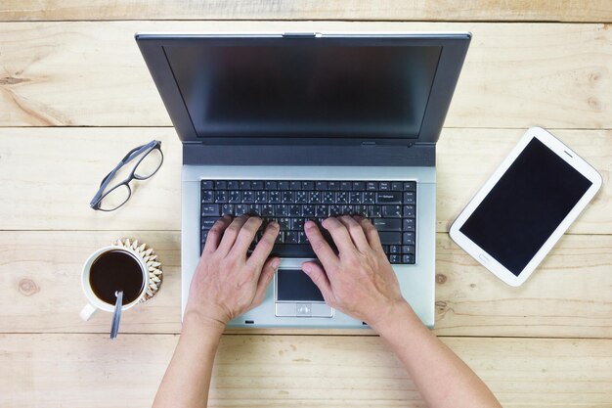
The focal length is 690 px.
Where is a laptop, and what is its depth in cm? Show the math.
Pixel: (309, 148)
Opposite edges: (136, 39), (435, 212)
Size in pixels = sqrt((435 - 136)**2 + (212 - 39)**2) = 345 px
Real size ~ 42.5 cm
Distance from the camera = focal length * real size / size in pixels = 690 * 42.5 / 345 = 85.0 cm
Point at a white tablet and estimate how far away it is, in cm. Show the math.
Pixel: (526, 205)
Opposite edges: (481, 262), (571, 151)
Size in pixels = sqrt((571 - 481)**2 + (262 - 151)**2) = 143 px
Real size ~ 18.7 cm
Distance from the camera = focal length * real size / size in pixels = 690 * 18.7 / 143 = 90.2 cm
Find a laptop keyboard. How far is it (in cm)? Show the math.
Pixel: (316, 207)
Opposite edges: (202, 202), (415, 219)
Size in pixels = sqrt((415 - 202)**2 + (219 - 202)**2) = 214 px
Real size ~ 26.9 cm
Distance from the camera = focal length * real size / size in pixels = 690 * 26.9 / 214 = 86.7 cm
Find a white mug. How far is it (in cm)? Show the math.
Pixel: (90, 292)
Opposite edges: (80, 315), (137, 252)
Size in pixels = sqrt((137 - 80)**2 + (315 - 252)**2) = 85 px
Real size ~ 10.4 cm
Distance from the camera = focal length * real size / size in pixels = 690 * 10.4 / 85 = 84.4 cm
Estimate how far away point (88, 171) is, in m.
0.92
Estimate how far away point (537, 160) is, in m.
0.90
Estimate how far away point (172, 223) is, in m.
0.92
